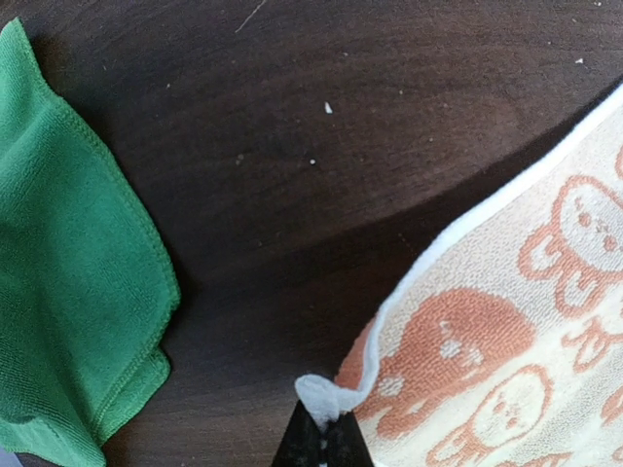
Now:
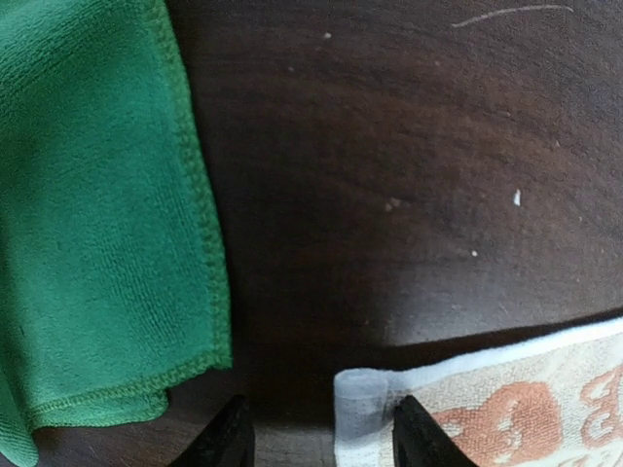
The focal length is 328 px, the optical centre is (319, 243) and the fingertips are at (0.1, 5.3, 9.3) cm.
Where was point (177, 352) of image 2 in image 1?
[155, 314]
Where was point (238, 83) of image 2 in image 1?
[135, 138]
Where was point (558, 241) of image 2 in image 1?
[386, 119]
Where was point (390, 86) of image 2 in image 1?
[211, 92]
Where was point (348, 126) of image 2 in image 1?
[197, 129]
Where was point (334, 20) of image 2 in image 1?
[169, 75]
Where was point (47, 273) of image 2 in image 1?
[72, 300]
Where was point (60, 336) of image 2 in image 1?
[91, 341]
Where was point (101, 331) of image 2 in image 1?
[111, 321]
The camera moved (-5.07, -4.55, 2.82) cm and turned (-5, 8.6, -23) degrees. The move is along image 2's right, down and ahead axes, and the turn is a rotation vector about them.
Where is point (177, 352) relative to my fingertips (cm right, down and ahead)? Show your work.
Same point in image 1: (155, 314)
Lens distortion: too large to triangulate
Depth by eye ~ 8.7 cm
Right of the camera ~ -4.2 cm
Down from the camera ~ 3.2 cm
From the fingertips = (right, down, depth) - fingertips = (-4.2, 3.2, 8.7) - (0.1, 5.3, 9.3) = (-4.3, -2.1, -0.6) cm
Would closing now pinch that exact spot? no
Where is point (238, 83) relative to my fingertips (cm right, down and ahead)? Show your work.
Same point in image 1: (135, 138)
Lens distortion: too large to triangulate
Depth by eye ~ 8.0 cm
Right of the camera ~ -2.2 cm
Down from the camera ~ -4.3 cm
From the fingertips = (right, down, depth) - fingertips = (-2.2, -4.3, 8.0) - (0.1, 5.3, 9.3) = (-2.3, -9.6, -1.3) cm
Would closing now pinch that exact spot? no
